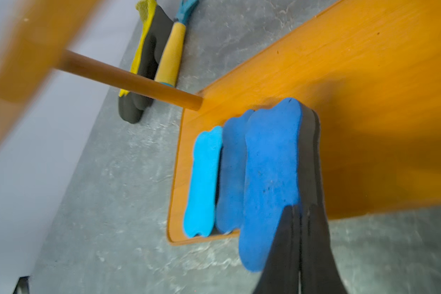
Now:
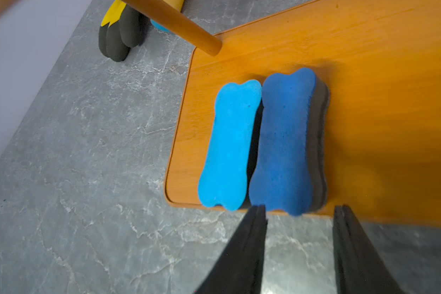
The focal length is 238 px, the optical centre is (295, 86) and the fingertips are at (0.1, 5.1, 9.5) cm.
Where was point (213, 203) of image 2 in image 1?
[194, 233]
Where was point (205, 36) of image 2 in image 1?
[187, 96]
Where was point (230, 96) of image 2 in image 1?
[202, 143]
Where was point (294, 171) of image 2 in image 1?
[243, 193]
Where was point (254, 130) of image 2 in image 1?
[218, 166]
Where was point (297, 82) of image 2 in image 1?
[244, 122]
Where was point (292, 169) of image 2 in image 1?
[242, 192]
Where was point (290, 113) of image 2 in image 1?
[240, 147]
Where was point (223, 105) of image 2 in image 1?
[198, 151]
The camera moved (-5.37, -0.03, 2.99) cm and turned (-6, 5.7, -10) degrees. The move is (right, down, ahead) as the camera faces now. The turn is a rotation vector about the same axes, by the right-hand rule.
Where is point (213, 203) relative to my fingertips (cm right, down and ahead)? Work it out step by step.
In image 1: (194, 233)
Lens distortion: small
With the camera's turn undone = (194, 233) rotated by (6, -5.7, 10) degrees = (149, 186)
Disparity in x = 149 - 213 = -64 px
Pixels from centre = 149 - 295 = -146 px
Depth = (focal length × move right - pixels from centre × move ahead) / disparity = (238 × (-5.37) - (-146) × 2.99) / (-64) = (-1278.06 - (-436.54)) / (-64) = -841.52 / (-64) = 13.1 cm
Right of the camera ≈ -4.6 cm
Down from the camera ≈ 6.1 cm
Offset = (right, down, depth) - fingertips = (-4.6, 6.1, 13.1) - (0.1, 5.1, 9.5) = (-4.7, 1.0, 3.6) cm
Between the fingers? no
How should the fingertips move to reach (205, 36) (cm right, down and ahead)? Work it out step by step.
In image 1: (187, 96)
Lens distortion: small
With the camera's turn undone = (187, 96) rotated by (6, -5.7, 10) degrees = (159, 49)
Disparity in x = 159 - 205 = -46 px
Pixels from centre = 159 - 295 = -136 px
Depth = (focal length × move right - pixels from centre × move ahead) / disparity = (238 × (-5.37) - (-136) × 2.99) / (-46) = (-1278.06 - (-406.64)) / (-46) = -871.42 / (-46) = 18.9 cm
Right of the camera ≈ -7.2 cm
Down from the camera ≈ -3.7 cm
Offset = (right, down, depth) - fingertips = (-7.2, -3.7, 18.9) - (0.1, 5.1, 9.5) = (-7.3, -8.8, 9.4) cm
Between the fingers? no
